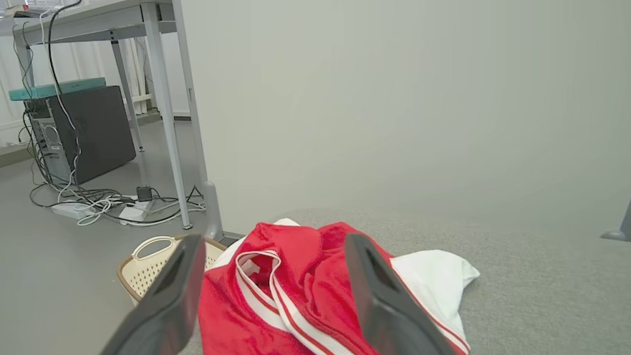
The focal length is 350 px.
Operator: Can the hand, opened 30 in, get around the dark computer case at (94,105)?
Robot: yep
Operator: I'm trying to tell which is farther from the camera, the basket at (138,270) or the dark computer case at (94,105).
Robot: dark computer case
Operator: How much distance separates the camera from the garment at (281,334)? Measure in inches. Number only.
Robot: 10
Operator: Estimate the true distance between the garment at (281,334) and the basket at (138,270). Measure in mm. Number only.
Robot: 685
